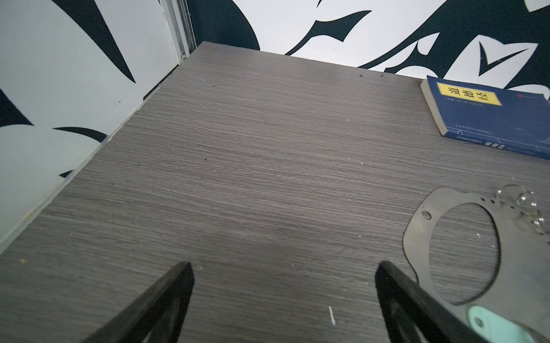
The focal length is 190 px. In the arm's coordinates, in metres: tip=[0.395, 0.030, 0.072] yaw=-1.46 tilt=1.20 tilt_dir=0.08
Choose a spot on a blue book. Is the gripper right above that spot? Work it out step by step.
Blue book: at (487, 116)
Spot straight below the gripper: (273, 298)
Error right in the image ≈ 0.314 m
Error up in the image ≈ 0.214 m
Image right, in the arm's axes = (cos(yaw), sin(yaw)) = (cos(-1.46), sin(-1.46)) = (0.111, -0.994)
Image up, in the arm's axes = (-sin(yaw), cos(yaw)) = (0.994, 0.111)
Move = error right * image right + error up * image up = 0.314 * (0.111, -0.994) + 0.214 * (0.994, 0.111) = (0.248, -0.288) m
Goal = tip + move = (0.395, 0.030) + (0.248, -0.288) = (0.643, -0.258) m
Length of the move = sqrt(0.248^2 + (-0.288)^2) = 0.380 m
Lined up (within 0.02 m)? 0.380 >= 0.02, so no
